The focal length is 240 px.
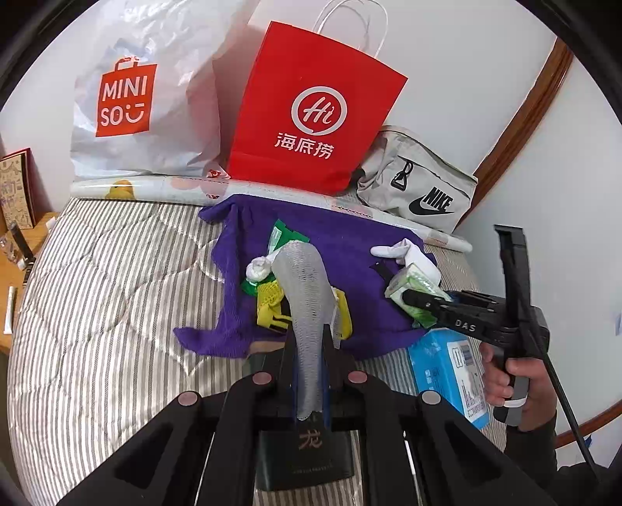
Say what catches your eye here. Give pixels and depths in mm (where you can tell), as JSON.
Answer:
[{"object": "white Miniso bag", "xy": [148, 97], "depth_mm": 175}, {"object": "red paper bag", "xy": [311, 113], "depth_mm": 301}, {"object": "rolled sheet", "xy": [163, 189], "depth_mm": 270}, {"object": "grey mesh sock", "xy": [307, 296]}, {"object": "purple towel", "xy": [331, 241], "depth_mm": 366}, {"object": "beige Nike bag", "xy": [420, 183], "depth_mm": 421}]

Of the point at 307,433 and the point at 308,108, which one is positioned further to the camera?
the point at 308,108

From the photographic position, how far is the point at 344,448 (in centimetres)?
14.5

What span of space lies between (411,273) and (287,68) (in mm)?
311

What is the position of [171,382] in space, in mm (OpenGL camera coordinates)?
(-127, -104, -180)

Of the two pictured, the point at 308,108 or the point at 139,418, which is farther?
the point at 308,108

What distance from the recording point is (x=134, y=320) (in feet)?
0.65

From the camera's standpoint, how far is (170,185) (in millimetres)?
272

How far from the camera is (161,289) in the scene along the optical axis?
0.748 feet

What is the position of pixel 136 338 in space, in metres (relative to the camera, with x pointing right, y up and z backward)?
(-0.171, -0.068, -0.187)

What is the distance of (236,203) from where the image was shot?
0.957 feet

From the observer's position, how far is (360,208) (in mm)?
401

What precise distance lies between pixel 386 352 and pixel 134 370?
28.0 centimetres

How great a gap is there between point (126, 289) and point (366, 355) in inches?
11.17

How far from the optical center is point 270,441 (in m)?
0.13

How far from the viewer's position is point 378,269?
367 millimetres

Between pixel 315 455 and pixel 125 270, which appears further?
pixel 125 270

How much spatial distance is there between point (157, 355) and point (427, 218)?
535 millimetres
